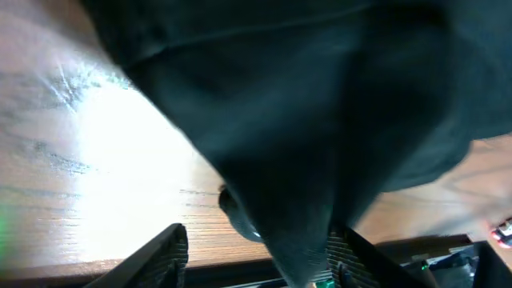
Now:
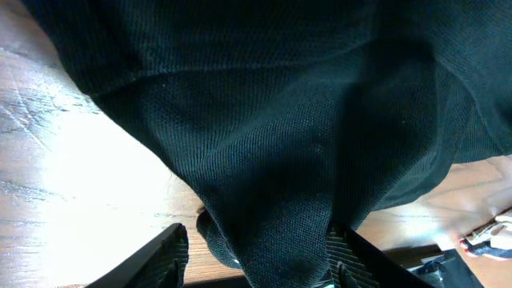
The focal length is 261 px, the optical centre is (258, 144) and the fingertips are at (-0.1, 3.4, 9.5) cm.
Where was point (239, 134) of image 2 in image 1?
[255, 105]
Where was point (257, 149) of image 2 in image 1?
[270, 125]
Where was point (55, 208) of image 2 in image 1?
[91, 182]
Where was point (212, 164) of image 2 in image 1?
[231, 141]
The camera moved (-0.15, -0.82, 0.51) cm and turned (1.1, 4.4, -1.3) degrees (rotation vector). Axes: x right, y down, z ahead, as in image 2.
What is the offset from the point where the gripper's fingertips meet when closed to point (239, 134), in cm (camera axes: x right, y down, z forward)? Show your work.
Same point in image 1: (255, 105)
Lens distortion: small
Corrected for the turn = (255, 105) rotated by (-1.1, -4.4, 1.3) degrees = (236, 110)
Disparity in y = 110 - 134 = -24 px
Pixels from centre = 110 - 144 = -34 px
Depth = (focal length * move down - pixels from centre * move ahead) / disparity = (261 * (-0.82) - (-34) * 0.51) / (-24) = (-214.02 - (-17.34)) / (-24) = -196.68 / (-24) = 8.2 cm
Right of the camera = (x - centre x) * depth / focal length = (239 - 258) * 8.2 / 261 = -0.6 cm
Down from the camera = (y - centre y) * depth / focal length = (134 - 144) * 8.2 / 261 = -0.3 cm
From the fingertips = (right, down, depth) - fingertips = (-0.6, -0.3, 8.2) - (-0.1, 3.4, 9.5) = (-0.5, -3.7, -1.3) cm
Is that point where the fingertips would close? no
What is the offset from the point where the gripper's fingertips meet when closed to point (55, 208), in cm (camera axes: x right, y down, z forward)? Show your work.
Same point in image 1: (91, 182)
Lens distortion: small
Corrected for the turn = (91, 182) rotated by (-1.1, -4.4, 1.3) degrees = (60, 185)
Disparity in y = 185 - 208 = -23 px
Pixels from centre = 185 - 144 = 41 px
Depth = (focal length * move down - pixels from centre * move ahead) / disparity = (261 * (-0.82) - 41 * 0.51) / (-23) = (-214.02 - 20.91) / (-23) = -234.93 / (-23) = 10.2 cm
Right of the camera = (x - centre x) * depth / focal length = (55 - 258) * 10.2 / 261 = -7.9 cm
Down from the camera = (y - centre y) * depth / focal length = (208 - 144) * 10.2 / 261 = 2.5 cm
From the fingertips = (right, down, depth) - fingertips = (-7.9, 2.5, 10.2) - (-0.1, 3.4, 9.5) = (-7.8, -0.9, 0.7) cm
Is that point where the fingertips would close? no
